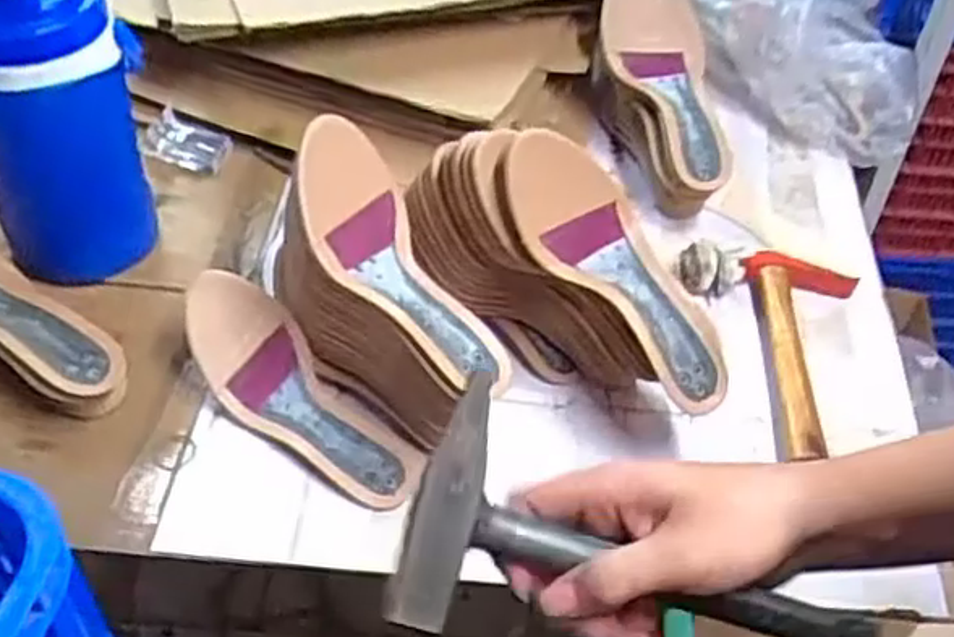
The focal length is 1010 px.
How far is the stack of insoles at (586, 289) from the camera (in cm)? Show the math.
Edge pixels: (429, 162), (727, 385)
Physical size ≈ 27.6 cm
Apparent size = √((727 - 429)² + (385 - 162)²) = 372 px
Depth = focal length × physical size / apparent size = 1010 × 27.6 / 372 = 74.9 cm
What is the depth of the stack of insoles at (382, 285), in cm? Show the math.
Edge pixels: (317, 116), (494, 395)
Physical size ≈ 23.7 cm
Apparent size = √((494 - 317)² + (395 - 116)²) = 330 px
Depth = focal length × physical size / apparent size = 1010 × 23.7 / 330 = 72.5 cm
